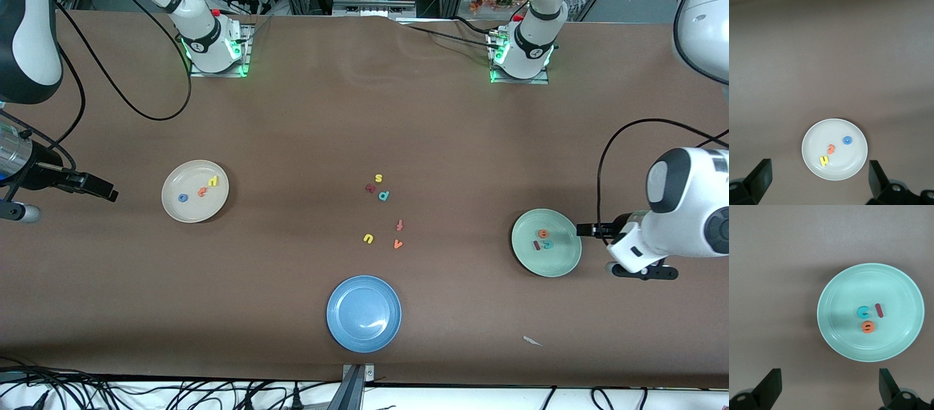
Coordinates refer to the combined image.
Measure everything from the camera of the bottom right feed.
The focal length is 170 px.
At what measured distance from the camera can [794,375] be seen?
390mm

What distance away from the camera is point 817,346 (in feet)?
1.186

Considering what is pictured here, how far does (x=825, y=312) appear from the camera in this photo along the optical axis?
1.043 feet

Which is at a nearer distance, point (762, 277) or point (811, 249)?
point (811, 249)

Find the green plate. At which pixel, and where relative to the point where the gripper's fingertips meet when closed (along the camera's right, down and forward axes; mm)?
(895, 286), offset (118, -103, 133)

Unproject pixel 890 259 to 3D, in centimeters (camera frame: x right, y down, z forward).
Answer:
(10.6, -8.7, 29.2)

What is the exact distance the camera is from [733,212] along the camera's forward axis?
0.972 feet

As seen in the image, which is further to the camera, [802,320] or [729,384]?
[729,384]

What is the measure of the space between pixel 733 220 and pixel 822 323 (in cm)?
24.1

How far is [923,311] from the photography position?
11.30 inches

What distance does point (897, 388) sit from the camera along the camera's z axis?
112 millimetres

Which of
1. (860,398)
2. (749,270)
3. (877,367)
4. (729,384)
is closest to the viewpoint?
(749,270)

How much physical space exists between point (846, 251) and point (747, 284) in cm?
20.3

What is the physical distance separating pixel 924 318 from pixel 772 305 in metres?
0.307

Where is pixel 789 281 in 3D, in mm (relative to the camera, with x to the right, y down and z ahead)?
(-80, -50, 324)

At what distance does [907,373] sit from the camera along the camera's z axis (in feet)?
1.181

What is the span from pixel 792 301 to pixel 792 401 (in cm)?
26.2

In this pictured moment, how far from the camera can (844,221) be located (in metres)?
0.281
